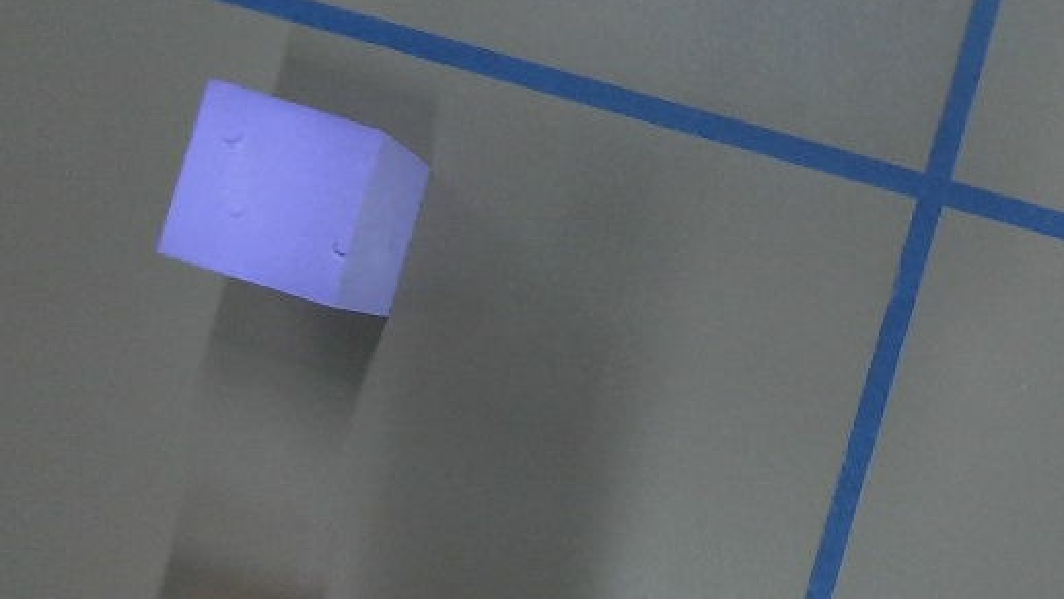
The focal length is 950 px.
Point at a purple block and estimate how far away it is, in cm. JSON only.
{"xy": [295, 196], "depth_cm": 31.0}
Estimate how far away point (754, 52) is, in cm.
36.9
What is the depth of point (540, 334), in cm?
37.0
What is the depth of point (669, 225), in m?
0.369
